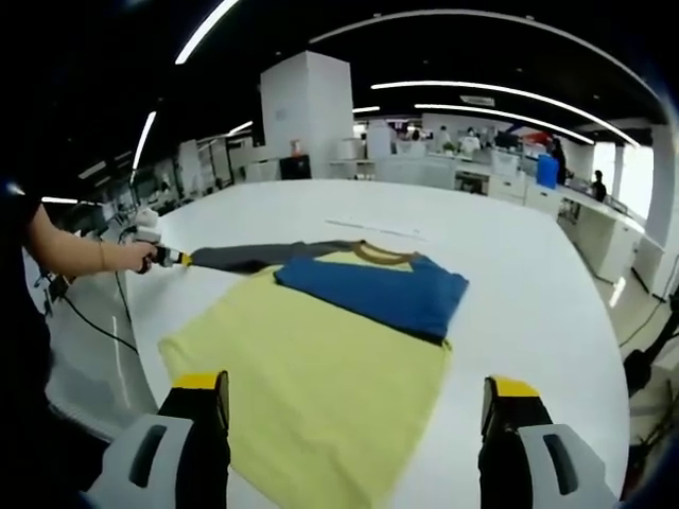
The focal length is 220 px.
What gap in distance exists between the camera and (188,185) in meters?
4.093

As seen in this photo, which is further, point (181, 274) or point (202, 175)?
point (202, 175)

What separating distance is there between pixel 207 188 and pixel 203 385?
6.163m

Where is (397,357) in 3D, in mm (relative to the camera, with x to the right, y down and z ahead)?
(51, 96, 238)

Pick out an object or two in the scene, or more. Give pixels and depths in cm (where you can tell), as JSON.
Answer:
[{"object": "blue sleeve", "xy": [371, 287], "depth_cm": 34.4}, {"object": "cable", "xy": [101, 330]}, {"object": "dark grey sleeve", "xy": [245, 256], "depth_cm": 47.3}, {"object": "white table", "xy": [530, 276], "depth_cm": 34.1}, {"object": "collar", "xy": [384, 253], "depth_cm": 43.3}, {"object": "white pillar", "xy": [309, 111], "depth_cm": 232.9}]

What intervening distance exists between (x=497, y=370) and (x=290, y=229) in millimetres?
576

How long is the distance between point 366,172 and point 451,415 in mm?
3180

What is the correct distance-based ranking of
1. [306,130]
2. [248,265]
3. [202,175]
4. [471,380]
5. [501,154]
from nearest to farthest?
[471,380]
[248,265]
[501,154]
[306,130]
[202,175]

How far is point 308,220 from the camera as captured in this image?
66.2 cm

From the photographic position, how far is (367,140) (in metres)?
2.272

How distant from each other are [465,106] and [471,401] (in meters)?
6.786

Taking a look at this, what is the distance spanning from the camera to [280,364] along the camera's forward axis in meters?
0.238

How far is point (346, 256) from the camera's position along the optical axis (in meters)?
0.434

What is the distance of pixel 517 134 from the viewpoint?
389.5 cm

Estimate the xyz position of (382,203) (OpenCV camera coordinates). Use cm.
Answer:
(10.5, -24.5, 75.8)

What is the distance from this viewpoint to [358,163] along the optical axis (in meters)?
2.699

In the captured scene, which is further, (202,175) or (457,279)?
(202,175)

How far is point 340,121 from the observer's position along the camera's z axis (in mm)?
2810
